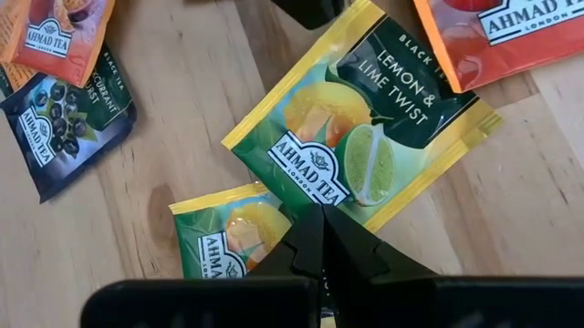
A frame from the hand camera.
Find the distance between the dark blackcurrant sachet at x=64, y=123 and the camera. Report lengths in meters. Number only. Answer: 0.138
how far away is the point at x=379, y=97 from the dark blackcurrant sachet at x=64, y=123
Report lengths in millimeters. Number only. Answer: 142
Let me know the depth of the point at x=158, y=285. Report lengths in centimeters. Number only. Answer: 3.4
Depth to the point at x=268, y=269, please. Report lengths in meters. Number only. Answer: 0.060
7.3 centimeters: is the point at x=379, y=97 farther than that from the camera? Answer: yes
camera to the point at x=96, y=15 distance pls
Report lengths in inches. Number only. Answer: 5.2
